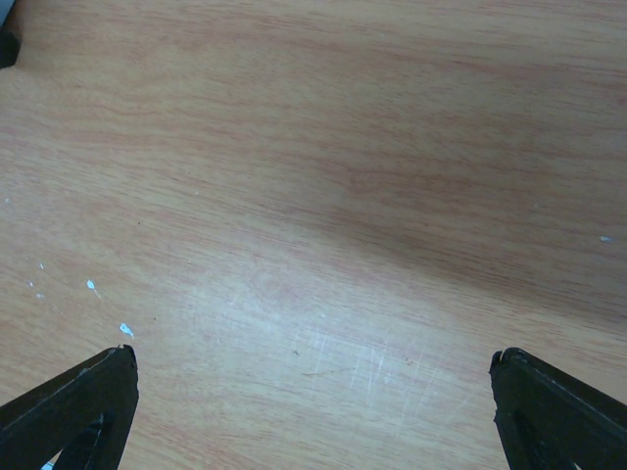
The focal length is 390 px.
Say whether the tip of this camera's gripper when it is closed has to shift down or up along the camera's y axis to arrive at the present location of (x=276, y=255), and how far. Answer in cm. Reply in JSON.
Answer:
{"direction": "up", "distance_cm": 2.4}

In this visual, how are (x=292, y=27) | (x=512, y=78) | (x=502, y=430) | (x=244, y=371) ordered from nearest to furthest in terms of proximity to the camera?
(x=502, y=430) → (x=512, y=78) → (x=292, y=27) → (x=244, y=371)

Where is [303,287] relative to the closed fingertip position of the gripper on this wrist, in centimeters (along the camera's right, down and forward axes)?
(-0.4, -1.0, 6.8)

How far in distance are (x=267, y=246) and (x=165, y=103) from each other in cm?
8.0

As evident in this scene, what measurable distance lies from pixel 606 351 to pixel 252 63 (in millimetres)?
172

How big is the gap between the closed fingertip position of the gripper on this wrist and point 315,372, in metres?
0.076

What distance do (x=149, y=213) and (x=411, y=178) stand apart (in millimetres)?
121

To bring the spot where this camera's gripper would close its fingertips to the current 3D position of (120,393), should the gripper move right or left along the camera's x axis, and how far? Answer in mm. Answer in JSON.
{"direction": "left", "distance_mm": 45}

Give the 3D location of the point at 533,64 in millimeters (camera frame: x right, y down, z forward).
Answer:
(77, -58, 131)

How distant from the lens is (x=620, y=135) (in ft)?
0.414

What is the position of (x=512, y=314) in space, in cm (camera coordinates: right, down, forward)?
(7.5, 3.1, 14.1)

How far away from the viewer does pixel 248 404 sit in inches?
6.99

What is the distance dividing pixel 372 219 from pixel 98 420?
0.109 meters

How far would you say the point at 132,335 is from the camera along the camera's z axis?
193 mm

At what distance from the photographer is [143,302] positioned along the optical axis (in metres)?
0.189

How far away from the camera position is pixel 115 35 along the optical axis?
0.177 meters

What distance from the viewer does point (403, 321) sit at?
15.3 cm

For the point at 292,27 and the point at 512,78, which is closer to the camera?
the point at 512,78

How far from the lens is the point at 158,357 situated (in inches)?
7.46

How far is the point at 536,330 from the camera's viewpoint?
14.0 cm

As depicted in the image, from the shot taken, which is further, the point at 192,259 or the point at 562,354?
the point at 192,259

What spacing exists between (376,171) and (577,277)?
80 millimetres

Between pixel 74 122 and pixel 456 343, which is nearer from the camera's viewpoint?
pixel 456 343

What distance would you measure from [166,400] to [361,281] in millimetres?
118

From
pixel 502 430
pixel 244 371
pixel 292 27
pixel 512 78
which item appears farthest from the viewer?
pixel 244 371

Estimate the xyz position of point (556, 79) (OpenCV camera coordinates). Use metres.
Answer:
(0.084, -0.052, 0.129)

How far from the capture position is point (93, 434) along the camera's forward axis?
0.268 feet
